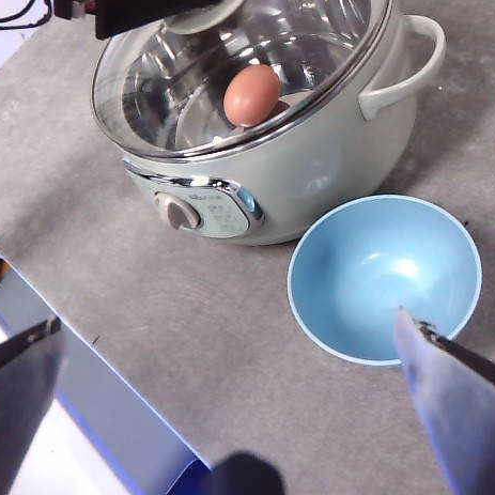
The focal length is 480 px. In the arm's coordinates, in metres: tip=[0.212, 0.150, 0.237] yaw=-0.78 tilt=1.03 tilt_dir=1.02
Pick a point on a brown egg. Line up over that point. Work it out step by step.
Brown egg: pixel (251, 96)
Where the gripper would land: (354, 475)
Error right in the picture ≈ -0.034 m
Error up in the picture ≈ 0.272 m
Picture right, in the arm's axes = (cos(yaw), sin(yaw)) = (cos(-0.78), sin(-0.78)) = (0.711, -0.703)
Picture up, in the arm's axes = (-sin(yaw), cos(yaw)) = (0.703, 0.711)
Move = error right × picture right + error up × picture up = -0.034 × (0.711, -0.703) + 0.272 × (0.703, 0.711) = (0.167, 0.217) m
New position = tip + move = (0.212, 0.150) + (0.167, 0.217) = (0.379, 0.367) m
Distance to move = √(0.167² + 0.217²) = 0.274 m
Already lined up (within 0.02 m)? 0.274 ≥ 0.02, so no
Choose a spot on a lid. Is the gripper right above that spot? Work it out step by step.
Lid: pixel (166, 72)
Where the gripper would land: (354, 475)
Error right in the picture ≈ -0.116 m
Error up in the picture ≈ 0.333 m
Picture right, in the arm's axes = (cos(yaw), sin(yaw)) = (cos(-0.78), sin(-0.78)) = (0.711, -0.703)
Picture up, in the arm's axes = (-sin(yaw), cos(yaw)) = (0.703, 0.711)
Move = error right × picture right + error up × picture up = -0.116 × (0.711, -0.703) + 0.333 × (0.703, 0.711) = (0.152, 0.318) m
New position = tip + move = (0.212, 0.150) + (0.152, 0.318) = (0.364, 0.468) m
Distance to move = √(0.152² + 0.318²) = 0.352 m
Lined up (within 0.02 m)? 0.352 ≥ 0.02, so no
